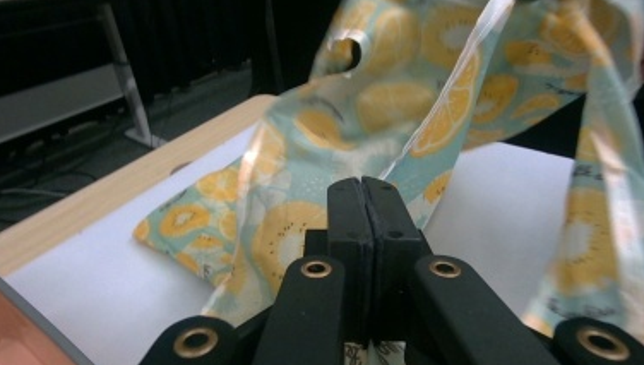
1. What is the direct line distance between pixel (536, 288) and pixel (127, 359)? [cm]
32.7 cm
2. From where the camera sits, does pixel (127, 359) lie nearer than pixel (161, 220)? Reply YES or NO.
YES
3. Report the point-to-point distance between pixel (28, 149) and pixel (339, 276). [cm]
218.8 cm
